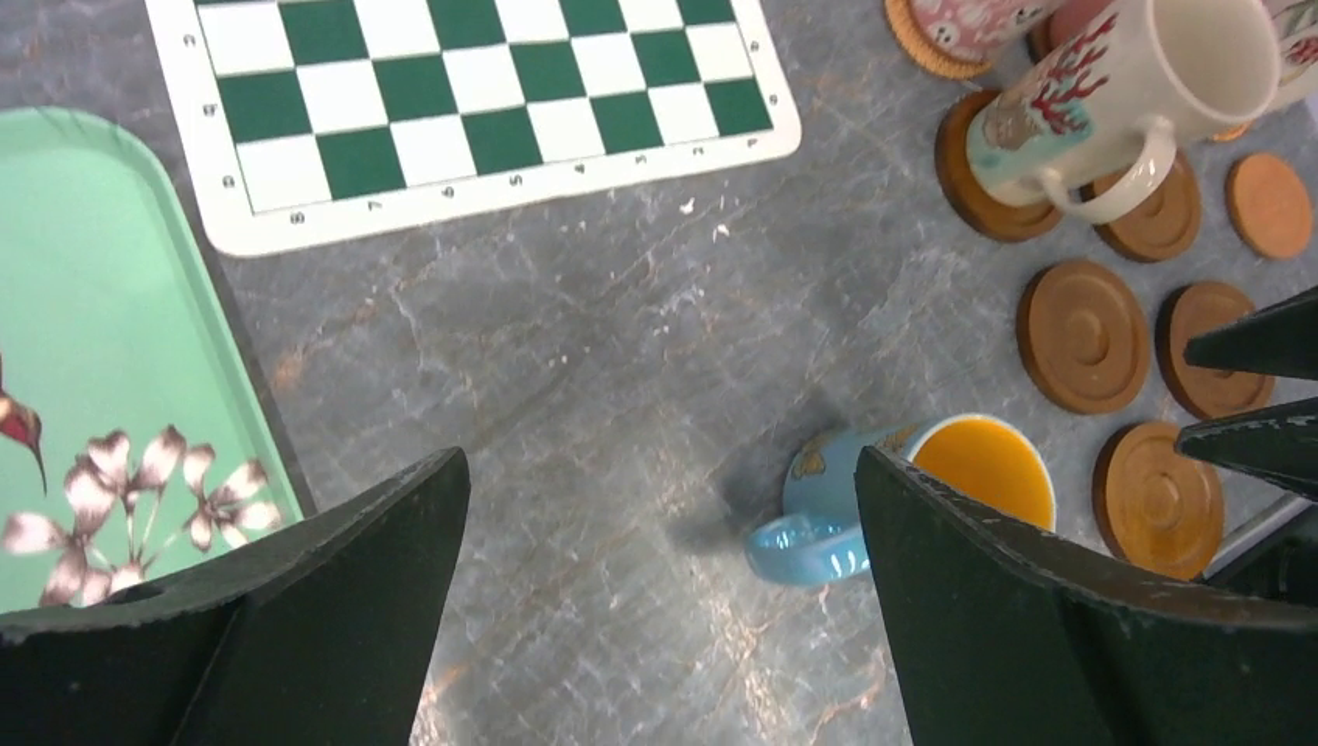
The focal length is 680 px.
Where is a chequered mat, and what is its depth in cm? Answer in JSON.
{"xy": [468, 109], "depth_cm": 36.7}
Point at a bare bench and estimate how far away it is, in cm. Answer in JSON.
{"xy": [591, 358], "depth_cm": 36.9}
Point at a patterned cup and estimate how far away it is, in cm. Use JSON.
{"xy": [1088, 94], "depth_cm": 36.2}
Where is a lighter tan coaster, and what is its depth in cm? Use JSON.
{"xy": [1270, 204], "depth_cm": 54.9}
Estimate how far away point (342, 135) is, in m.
0.346
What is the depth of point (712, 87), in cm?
41.4
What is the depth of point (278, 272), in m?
0.328
